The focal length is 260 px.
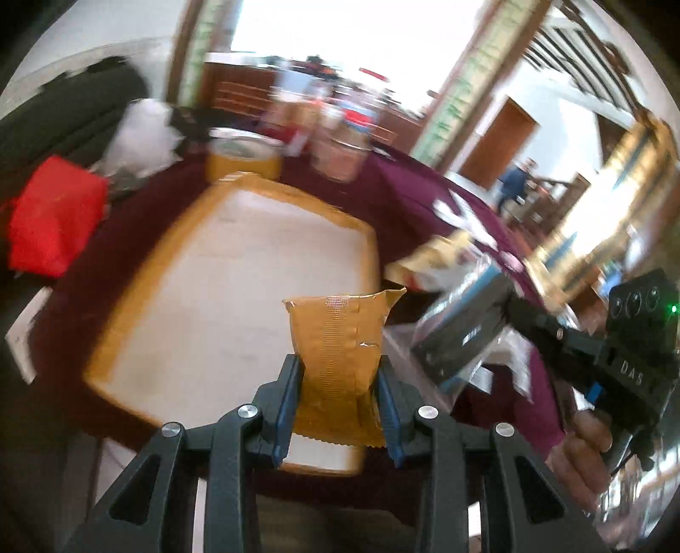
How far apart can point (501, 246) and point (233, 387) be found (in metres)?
0.737

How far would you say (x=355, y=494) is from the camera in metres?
0.158

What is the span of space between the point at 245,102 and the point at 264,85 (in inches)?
5.50

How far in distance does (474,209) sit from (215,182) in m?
0.744

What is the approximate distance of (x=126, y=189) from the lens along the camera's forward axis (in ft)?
2.051

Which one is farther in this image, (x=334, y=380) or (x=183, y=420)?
(x=183, y=420)

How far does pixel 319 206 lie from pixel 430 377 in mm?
251

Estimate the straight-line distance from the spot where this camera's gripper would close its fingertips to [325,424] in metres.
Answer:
0.036

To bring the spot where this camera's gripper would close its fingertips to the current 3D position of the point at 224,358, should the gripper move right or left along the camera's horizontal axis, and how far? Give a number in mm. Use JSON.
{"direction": "left", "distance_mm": 87}

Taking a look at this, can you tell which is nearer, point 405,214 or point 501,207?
point 405,214

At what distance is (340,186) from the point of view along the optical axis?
1.471 ft

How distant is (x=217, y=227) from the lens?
269 millimetres

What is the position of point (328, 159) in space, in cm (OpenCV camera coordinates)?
(-1.2, -23.4, 41.8)

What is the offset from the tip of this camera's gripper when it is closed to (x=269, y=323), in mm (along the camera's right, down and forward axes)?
(-58, -7, 96)

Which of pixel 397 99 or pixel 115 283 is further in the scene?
pixel 397 99

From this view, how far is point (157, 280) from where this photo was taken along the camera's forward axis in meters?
0.192

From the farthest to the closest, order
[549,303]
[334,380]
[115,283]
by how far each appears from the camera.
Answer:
[549,303], [115,283], [334,380]

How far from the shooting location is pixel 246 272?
0.250 metres

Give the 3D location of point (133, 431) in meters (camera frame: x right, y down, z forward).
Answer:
(-0.142, 0.097, 0.122)

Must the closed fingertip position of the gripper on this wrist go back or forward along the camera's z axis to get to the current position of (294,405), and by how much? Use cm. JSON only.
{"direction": "back", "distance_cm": 4.4}

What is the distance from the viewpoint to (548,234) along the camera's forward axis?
8.186ft

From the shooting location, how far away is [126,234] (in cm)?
21.4

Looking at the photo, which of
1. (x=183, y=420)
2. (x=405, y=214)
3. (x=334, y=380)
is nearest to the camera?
(x=334, y=380)

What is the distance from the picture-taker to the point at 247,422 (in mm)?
68

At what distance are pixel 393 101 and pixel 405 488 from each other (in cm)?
150.4

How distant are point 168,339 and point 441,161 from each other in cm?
160.5

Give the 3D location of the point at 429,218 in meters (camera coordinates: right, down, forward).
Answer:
(0.199, -0.158, 0.517)
